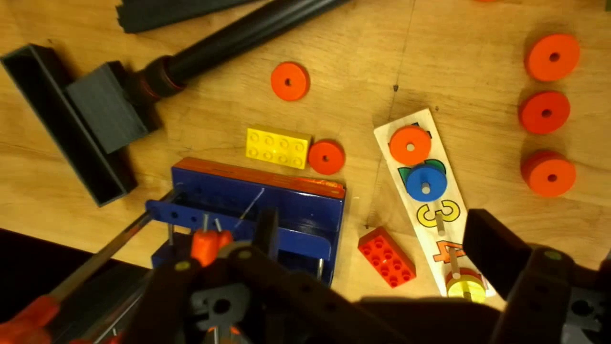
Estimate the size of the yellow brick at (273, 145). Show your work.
True size ≈ 6.5 cm
Endpoints: (246, 140), (307, 152)
Apparent size = √((307 - 246)² + (152 - 140)²) = 62 px
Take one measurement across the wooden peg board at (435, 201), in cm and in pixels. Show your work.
True size ≈ 5.4 cm
Endpoints: (407, 213), (459, 192)
Apparent size = √((459 - 407)² + (213 - 192)²) = 56 px
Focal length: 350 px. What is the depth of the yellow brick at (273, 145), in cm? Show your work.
Distance = focal length · true size / apparent size = 350 · 6.5 / 62 = 36.7 cm
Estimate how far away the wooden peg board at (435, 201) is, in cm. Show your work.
Distance = focal length · true size / apparent size = 350 · 5.4 / 56 = 33.8 cm
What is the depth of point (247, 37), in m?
0.31
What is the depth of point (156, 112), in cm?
39.9
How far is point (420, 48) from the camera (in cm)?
30.7
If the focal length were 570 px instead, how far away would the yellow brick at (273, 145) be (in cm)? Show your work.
Distance = focal length · true size / apparent size = 570 · 6.5 / 62 = 59.8 cm
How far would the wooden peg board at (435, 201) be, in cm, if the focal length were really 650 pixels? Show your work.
Distance = focal length · true size / apparent size = 650 · 5.4 / 56 = 62.7 cm
